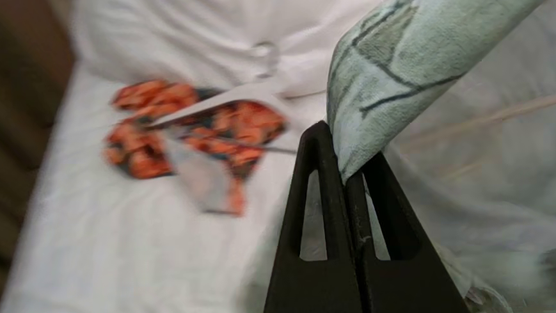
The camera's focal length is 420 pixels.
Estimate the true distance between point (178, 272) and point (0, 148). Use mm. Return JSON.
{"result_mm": 1297}

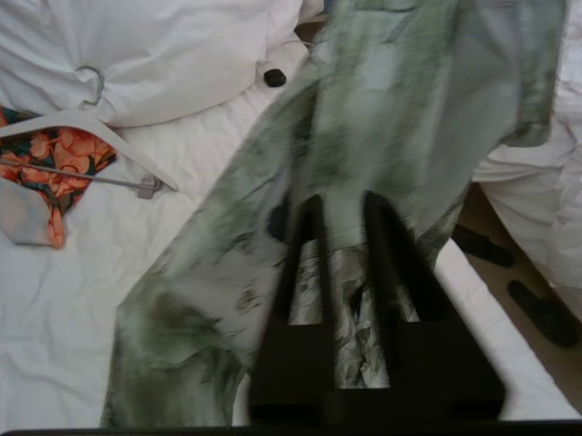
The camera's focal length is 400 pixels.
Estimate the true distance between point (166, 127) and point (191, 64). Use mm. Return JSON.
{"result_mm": 161}

